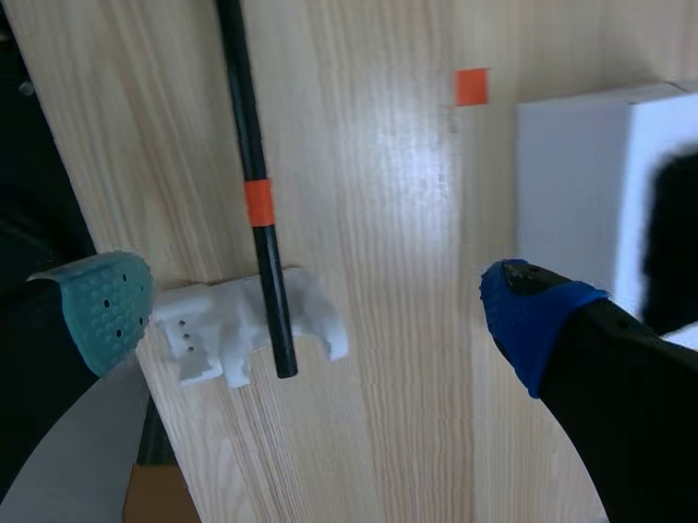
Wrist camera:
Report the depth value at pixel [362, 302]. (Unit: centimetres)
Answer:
around 25.7 centimetres
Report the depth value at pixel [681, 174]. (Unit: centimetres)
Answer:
around 19.0 centimetres
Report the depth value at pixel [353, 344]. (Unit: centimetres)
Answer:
around 26.5 centimetres
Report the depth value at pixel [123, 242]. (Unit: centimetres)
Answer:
around 20.6 centimetres
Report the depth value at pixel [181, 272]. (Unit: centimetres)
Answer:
around 21.9 centimetres
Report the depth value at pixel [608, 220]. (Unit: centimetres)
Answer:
around 19.8 centimetres
